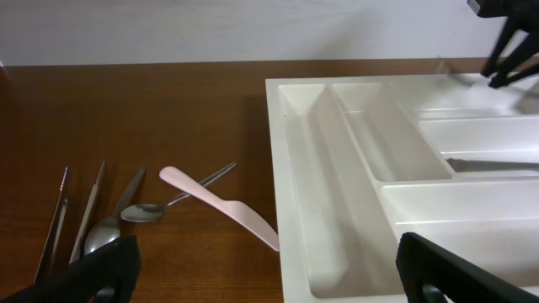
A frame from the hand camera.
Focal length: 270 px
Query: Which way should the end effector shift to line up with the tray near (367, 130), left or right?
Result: right
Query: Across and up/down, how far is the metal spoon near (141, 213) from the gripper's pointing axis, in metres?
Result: left: 0.132 metres / down: 0.107 metres
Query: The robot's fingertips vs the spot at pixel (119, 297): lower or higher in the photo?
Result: higher
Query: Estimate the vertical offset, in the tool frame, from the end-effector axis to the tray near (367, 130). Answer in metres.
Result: down: 0.076 metres
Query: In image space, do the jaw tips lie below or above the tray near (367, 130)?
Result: below
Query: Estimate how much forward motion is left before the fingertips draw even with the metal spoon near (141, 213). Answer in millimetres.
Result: 151 millimetres
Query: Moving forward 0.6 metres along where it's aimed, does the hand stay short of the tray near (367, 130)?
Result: no
